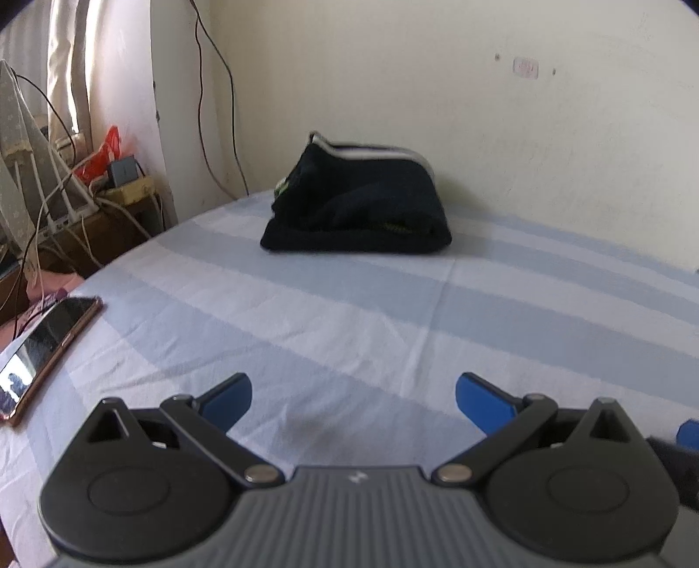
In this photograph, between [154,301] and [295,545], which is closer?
[295,545]

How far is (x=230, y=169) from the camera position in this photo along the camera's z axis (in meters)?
0.768

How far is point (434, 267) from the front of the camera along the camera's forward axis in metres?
0.318

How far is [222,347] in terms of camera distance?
0.748 feet

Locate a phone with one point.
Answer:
[48,350]

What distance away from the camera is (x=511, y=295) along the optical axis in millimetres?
273

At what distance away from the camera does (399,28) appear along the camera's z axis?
1.240 feet

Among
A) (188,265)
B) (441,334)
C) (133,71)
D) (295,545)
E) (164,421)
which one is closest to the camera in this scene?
(295,545)

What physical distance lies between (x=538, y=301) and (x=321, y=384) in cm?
20.1

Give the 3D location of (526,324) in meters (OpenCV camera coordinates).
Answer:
(0.132, 0.016, 0.238)

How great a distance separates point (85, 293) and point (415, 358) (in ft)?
1.233

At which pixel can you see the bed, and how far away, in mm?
(393,315), 256 mm

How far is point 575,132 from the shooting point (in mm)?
329

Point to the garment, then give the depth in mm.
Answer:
[356,206], 349 mm

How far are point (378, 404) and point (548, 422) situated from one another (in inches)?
4.60

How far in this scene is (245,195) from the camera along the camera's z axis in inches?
30.73

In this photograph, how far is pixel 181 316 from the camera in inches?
10.14

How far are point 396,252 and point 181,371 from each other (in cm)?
23.8

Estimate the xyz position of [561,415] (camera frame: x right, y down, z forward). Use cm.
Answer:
(6.3, 3.5, 8.5)

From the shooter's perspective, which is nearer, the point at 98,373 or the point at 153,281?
the point at 98,373
